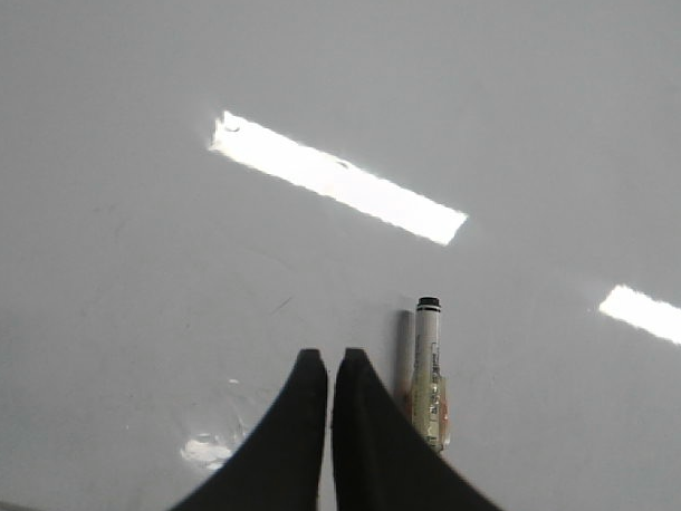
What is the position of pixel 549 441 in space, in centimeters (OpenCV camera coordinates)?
(14.1, 12.5, 38.2)

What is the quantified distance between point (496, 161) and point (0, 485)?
35.4 centimetres

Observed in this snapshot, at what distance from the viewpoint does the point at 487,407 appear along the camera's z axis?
0.364 metres

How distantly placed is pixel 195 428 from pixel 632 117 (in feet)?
1.482

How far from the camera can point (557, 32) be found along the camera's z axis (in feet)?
1.553

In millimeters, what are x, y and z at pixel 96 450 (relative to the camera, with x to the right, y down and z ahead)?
(-112, 89, 258)

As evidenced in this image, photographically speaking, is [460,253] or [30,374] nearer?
[30,374]

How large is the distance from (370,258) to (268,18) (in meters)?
0.164

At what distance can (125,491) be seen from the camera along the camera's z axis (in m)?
0.260

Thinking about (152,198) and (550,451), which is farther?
(550,451)

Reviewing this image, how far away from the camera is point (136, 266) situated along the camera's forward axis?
11.04 inches

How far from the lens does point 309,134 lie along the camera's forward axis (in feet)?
1.117

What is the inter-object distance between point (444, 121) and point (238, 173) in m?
0.163

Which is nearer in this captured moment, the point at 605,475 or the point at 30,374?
the point at 30,374

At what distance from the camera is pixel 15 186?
0.262 metres

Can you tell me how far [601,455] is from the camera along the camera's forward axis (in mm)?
401

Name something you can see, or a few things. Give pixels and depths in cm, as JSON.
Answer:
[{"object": "marker", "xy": [428, 365], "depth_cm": 33.1}]

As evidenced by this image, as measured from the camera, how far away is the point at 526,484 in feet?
1.204
